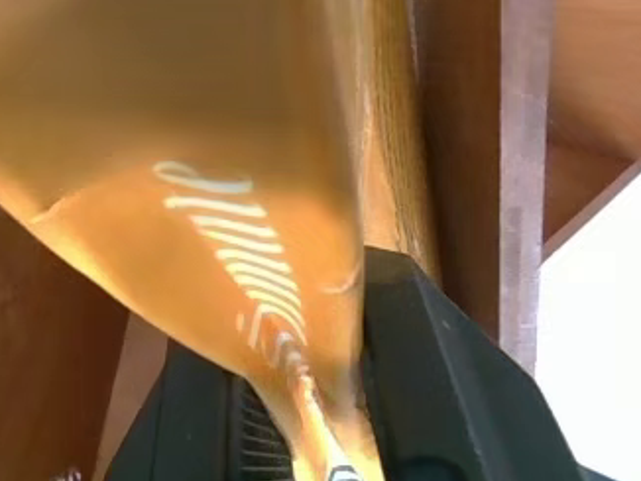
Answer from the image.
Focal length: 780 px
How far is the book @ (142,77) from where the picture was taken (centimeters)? approximately 5.6 cm
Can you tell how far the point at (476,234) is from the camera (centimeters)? approximately 16.8 cm
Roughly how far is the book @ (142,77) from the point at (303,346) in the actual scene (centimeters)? approximately 2.9 cm
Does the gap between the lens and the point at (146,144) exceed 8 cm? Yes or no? no
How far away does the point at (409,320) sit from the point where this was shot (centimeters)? approximately 7.6 cm
